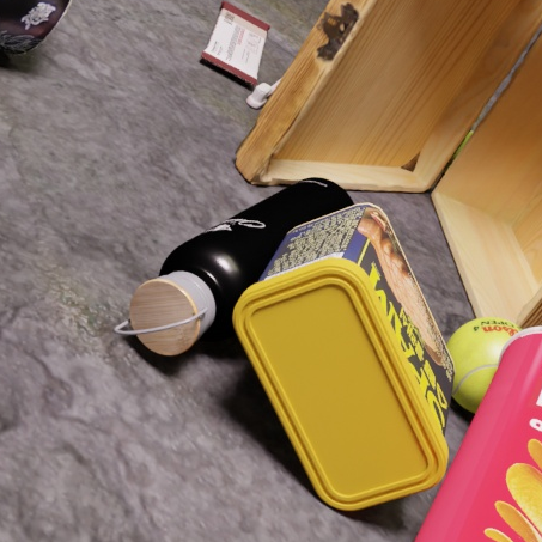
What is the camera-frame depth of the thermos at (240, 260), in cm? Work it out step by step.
Opposite edges: (322, 178), (151, 352)
True span parallel to the image plane ≈ 15.0 cm
Span in pixels = √((322 − 151)² + (352 − 178)²) = 244 px
Focal length ≈ 1100 px
Distance from the camera = focal length × true span ÷ span in pixels = 1100 × 15.0 ÷ 244 = 67.6 cm
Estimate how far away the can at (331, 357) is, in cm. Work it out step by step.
Opposite edges: (293, 228), (418, 493)
True span parallel to the image plane ≈ 16.3 cm
Span in pixels = √((418 − 293)² + (493 − 228)²) = 293 px
Distance from the camera = focal length × true span ÷ span in pixels = 1100 × 16.3 ÷ 293 = 61.2 cm
